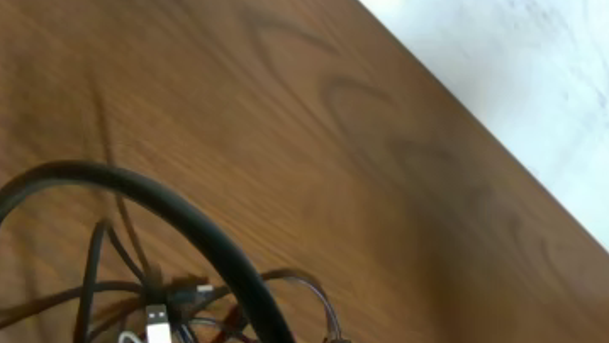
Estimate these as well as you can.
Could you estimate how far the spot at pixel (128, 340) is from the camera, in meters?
approximately 0.374 meters
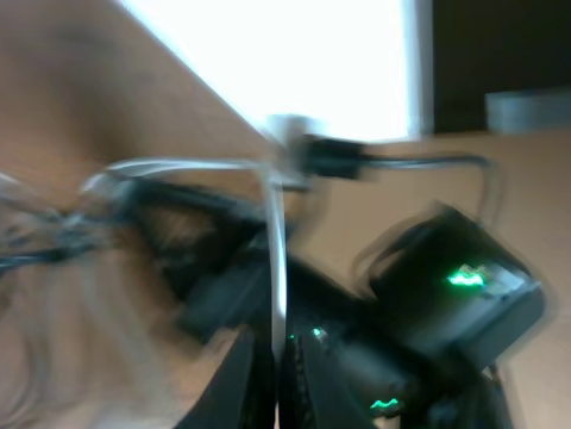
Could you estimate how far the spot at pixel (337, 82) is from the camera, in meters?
approximately 0.715 meters
